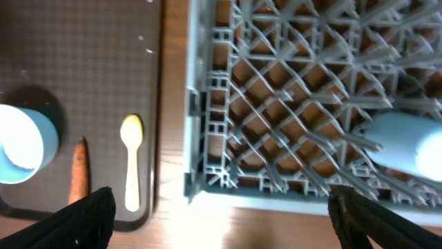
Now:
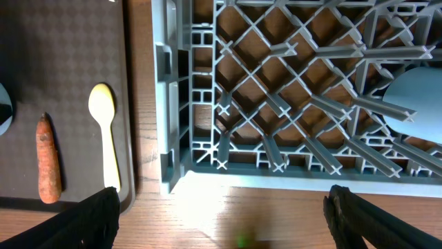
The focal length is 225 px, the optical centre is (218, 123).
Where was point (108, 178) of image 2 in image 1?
[128, 195]
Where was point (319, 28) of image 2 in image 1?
[312, 79]
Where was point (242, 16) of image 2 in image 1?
[251, 67]
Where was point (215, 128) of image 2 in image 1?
[226, 155]
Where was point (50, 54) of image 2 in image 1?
[94, 90]
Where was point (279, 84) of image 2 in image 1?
[280, 121]
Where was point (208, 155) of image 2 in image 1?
[219, 178]
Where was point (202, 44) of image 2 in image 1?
[218, 87]
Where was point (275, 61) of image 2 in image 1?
[277, 103]
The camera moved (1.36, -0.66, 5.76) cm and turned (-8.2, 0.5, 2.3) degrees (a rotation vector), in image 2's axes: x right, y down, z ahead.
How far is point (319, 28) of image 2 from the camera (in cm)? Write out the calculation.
Same point in image 1: (312, 79)
Lens distortion: small
Without the rotation = (312, 79) rotated by (8.2, -0.5, -2.3) degrees = (311, 41)
Parallax in y = 41 − 28 = 13 px
Pixels from centre = 41 − 123 = -82 px
Depth = (focal length × move down − pixels from centre × move ahead) ÷ parallax = (225 × (-0.66) − (-82) × 5.76) ÷ 13 = (-148.5 − (-472.32)) ÷ 13 = 323.82 ÷ 13 = 24.9 cm
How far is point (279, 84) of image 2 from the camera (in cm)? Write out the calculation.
Same point in image 1: (280, 121)
Lens distortion: small
Without the rotation = (280, 121) rotated by (8.2, -0.5, -2.3) degrees = (278, 86)
Parallax in y = 86 − 84 = 2 px, too small to triangulate
Depth by eye ≈ 27.8 cm
